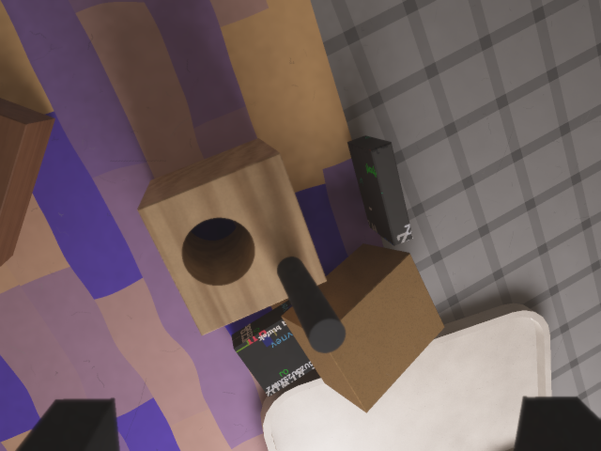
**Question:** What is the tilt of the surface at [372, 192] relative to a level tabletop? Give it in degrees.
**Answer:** 90

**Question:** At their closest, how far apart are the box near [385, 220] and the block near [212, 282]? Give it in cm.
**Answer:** 4.7

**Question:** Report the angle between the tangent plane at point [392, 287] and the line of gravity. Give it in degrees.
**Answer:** 70

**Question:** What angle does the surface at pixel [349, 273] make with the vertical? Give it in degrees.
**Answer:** 0

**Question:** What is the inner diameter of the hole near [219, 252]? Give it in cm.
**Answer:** 3.3

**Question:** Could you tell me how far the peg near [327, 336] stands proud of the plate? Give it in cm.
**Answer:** 6.1

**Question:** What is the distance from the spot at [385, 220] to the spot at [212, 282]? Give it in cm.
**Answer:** 10.3

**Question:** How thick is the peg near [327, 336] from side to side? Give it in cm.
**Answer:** 1.3

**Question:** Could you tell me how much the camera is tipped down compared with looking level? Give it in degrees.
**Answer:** 69

